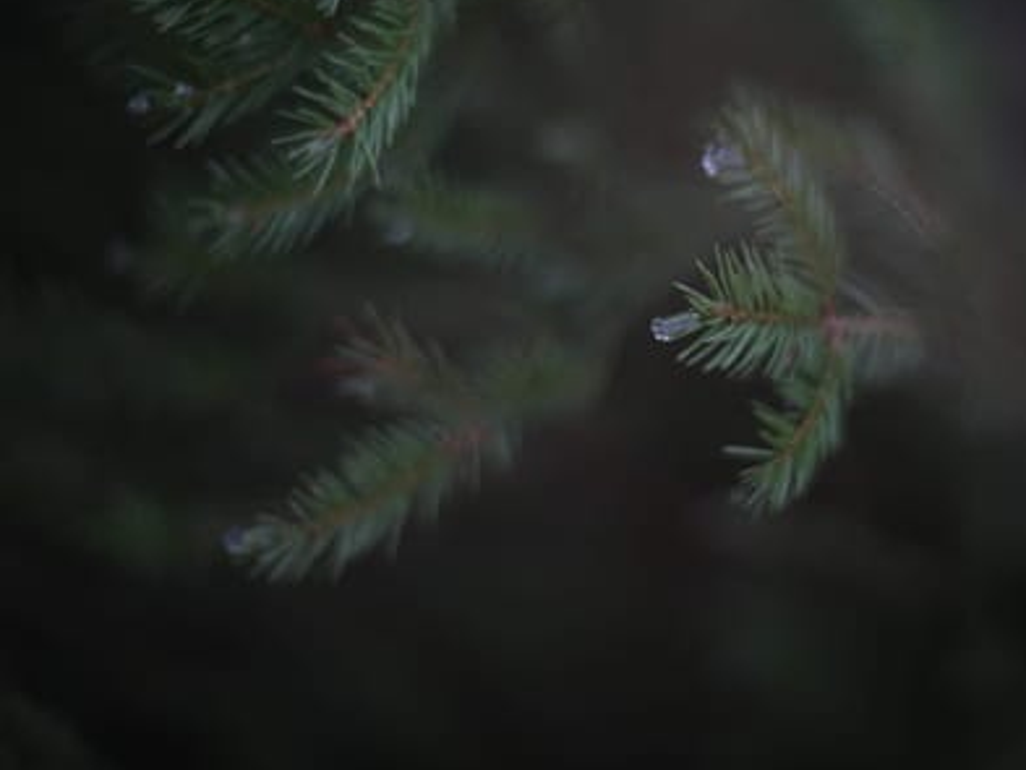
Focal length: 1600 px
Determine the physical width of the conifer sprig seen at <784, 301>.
about 6.0 centimetres

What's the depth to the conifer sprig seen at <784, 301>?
about 37.1 centimetres

